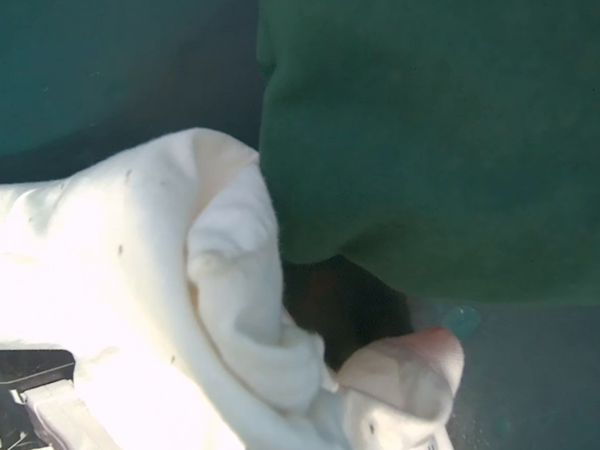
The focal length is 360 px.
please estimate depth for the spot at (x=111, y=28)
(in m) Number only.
0.164
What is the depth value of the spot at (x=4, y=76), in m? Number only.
0.167
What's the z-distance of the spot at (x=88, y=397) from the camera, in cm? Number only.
17.4
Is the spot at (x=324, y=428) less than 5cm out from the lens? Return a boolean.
false
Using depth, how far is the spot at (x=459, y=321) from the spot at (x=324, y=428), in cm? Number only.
11.8
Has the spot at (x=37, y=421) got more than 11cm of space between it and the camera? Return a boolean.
true
